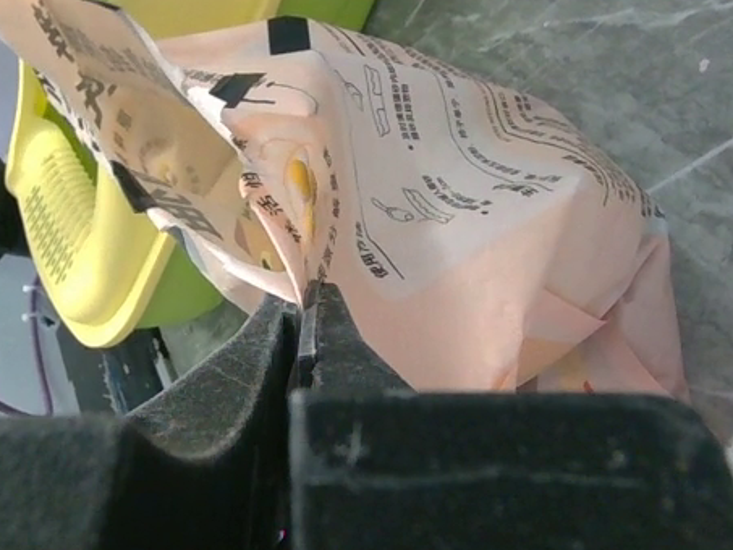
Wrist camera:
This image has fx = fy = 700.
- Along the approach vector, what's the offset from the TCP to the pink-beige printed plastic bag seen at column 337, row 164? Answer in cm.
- 3 cm more.
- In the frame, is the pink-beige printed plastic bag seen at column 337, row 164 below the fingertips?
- No.
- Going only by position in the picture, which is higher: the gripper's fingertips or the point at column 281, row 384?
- The gripper's fingertips are higher in the picture.
